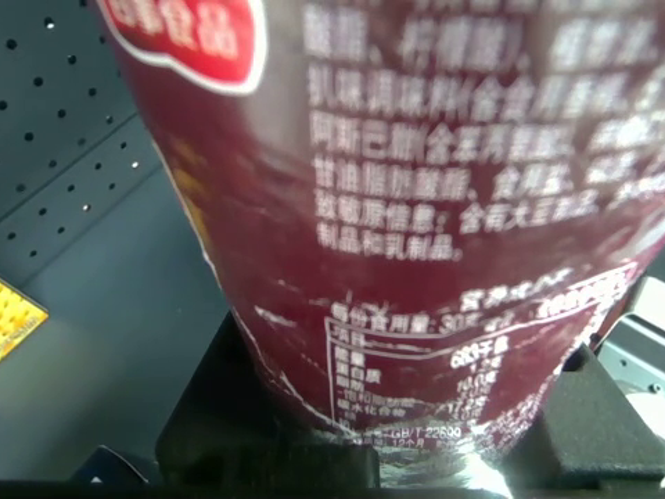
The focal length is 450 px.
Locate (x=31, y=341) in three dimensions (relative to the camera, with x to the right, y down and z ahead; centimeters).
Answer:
(-19.4, 6.0, 29.5)

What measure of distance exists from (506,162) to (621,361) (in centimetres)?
48.0

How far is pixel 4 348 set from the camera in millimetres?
286

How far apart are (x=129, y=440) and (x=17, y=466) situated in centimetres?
6.0

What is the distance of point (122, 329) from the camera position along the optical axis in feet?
1.017

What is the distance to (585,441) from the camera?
6.9 cm

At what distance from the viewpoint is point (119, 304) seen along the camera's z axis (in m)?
0.317

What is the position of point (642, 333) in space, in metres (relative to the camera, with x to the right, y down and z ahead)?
(0.292, 0.079, 0.412)

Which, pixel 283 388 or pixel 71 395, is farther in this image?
pixel 71 395

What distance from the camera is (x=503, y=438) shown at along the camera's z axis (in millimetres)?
73

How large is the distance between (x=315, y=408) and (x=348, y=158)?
1.71 inches

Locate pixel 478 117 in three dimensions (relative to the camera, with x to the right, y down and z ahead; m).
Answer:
(0.011, -0.010, 0.034)

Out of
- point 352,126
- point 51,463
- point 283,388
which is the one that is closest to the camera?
point 352,126

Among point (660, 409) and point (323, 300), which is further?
point (660, 409)

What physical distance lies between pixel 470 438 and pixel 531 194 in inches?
1.83

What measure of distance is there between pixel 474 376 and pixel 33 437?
0.308 meters

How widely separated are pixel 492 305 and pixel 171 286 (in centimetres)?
31.2

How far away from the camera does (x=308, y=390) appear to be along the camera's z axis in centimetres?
6.5

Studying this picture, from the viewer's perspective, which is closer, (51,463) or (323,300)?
(323,300)

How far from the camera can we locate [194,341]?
314mm

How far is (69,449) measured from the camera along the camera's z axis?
0.902 feet

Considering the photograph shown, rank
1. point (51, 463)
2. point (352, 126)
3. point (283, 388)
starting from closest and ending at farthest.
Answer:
point (352, 126) → point (283, 388) → point (51, 463)

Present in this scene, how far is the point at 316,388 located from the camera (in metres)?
0.064
